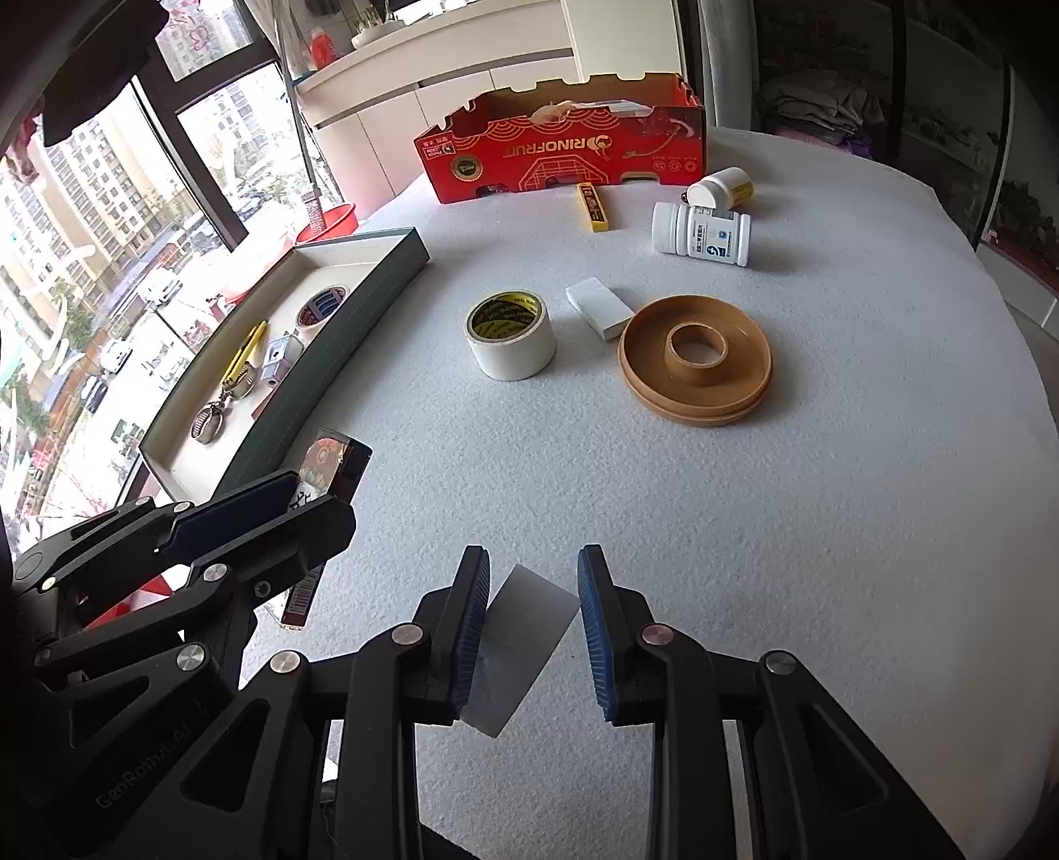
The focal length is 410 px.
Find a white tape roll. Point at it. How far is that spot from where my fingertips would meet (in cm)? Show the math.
Where the fingertips would meet: at (537, 565), depth ≈ 12.9 cm
White tape roll: at (490, 323), depth ≈ 23.7 cm
Forward = object depth - fingertip depth = 23.7 - 12.9 = 10.8 cm
Right of the fingertips ≈ -2.7 cm
Down from the fingertips ≈ -11.4 cm
Total distance = √(forward² + right² + down²) = √(10.8² + (-2.7)² + (-11.4)²) = 15.9 cm
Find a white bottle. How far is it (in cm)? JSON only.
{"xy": [689, 231], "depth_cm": 23.0}
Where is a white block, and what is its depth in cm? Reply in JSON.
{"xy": [604, 311], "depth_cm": 22.6}
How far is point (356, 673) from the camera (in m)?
0.06
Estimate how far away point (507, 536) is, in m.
0.18
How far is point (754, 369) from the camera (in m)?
0.19
